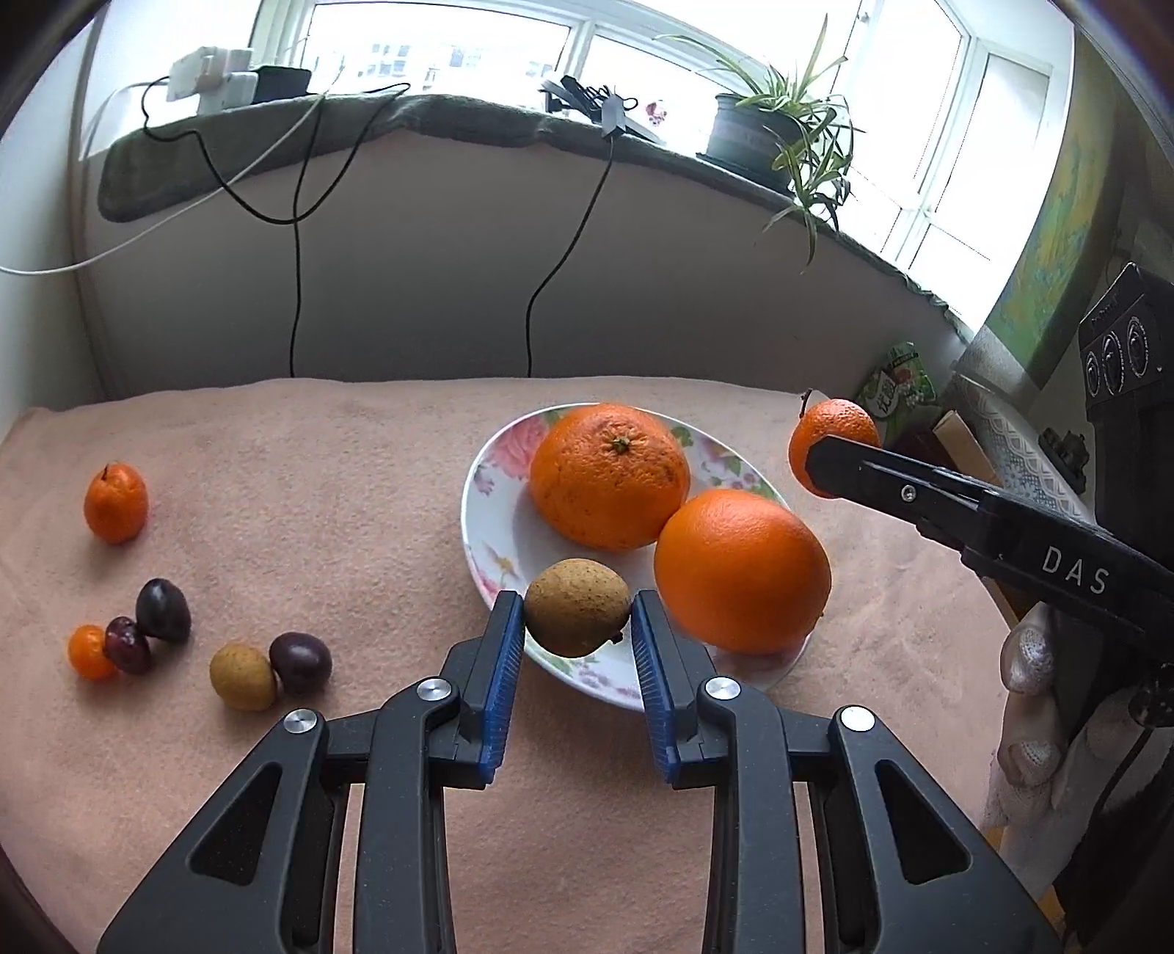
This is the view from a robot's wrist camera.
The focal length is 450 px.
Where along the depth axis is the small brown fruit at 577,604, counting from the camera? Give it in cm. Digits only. 11.2
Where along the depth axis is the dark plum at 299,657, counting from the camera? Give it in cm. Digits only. 13.0
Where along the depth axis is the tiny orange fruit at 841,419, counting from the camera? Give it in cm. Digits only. 14.0
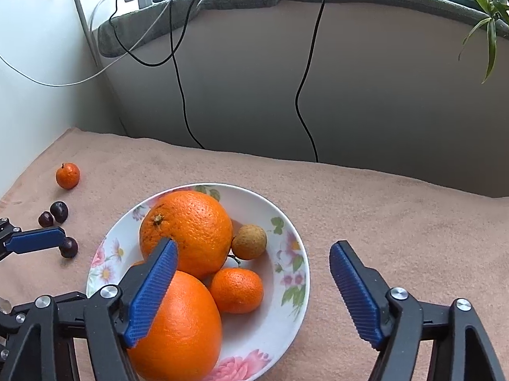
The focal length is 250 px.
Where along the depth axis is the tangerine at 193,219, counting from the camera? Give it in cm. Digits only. 16.1
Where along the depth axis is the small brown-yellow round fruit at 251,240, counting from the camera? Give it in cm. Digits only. 17.3
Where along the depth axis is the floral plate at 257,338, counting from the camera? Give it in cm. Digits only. 13.5
